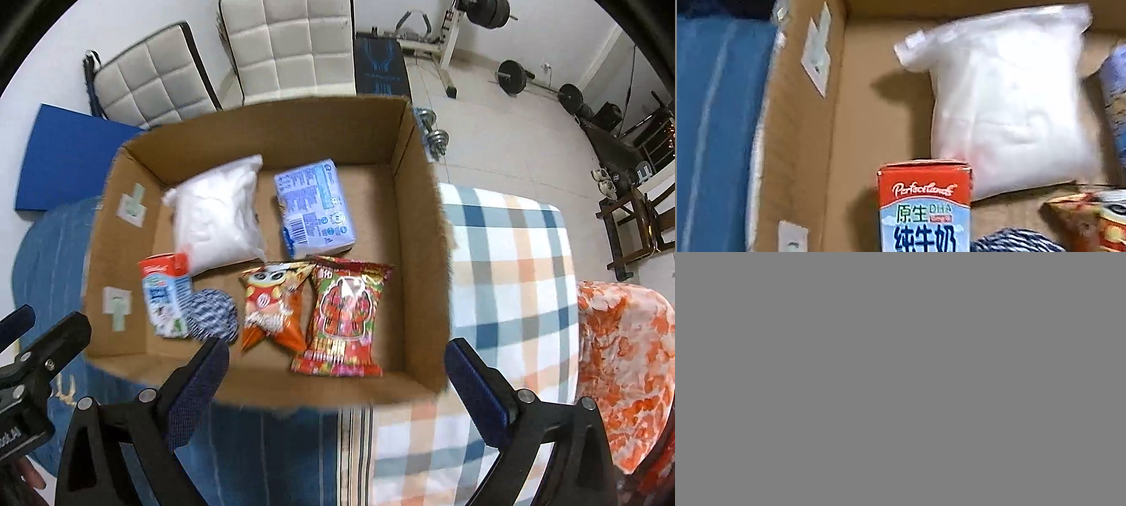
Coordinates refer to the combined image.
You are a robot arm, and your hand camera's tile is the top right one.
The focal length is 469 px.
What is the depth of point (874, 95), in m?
0.35
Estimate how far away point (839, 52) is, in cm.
35.5
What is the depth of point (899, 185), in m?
0.27
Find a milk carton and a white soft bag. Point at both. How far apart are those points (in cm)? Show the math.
Milk carton: at (927, 246), depth ~ 26.9 cm
White soft bag: at (1007, 109), depth ~ 28.5 cm
Difference in the image plane ~ 9.5 cm
Depth difference = 28.5 - 26.9 = 1.6 cm
Distance = sqrt(difference in the image plane**2 + depth difference**2) = sqrt(9.5**2 + 1.6**2) = 9.6 cm
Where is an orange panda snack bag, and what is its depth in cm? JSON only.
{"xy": [1114, 239], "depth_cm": 26.8}
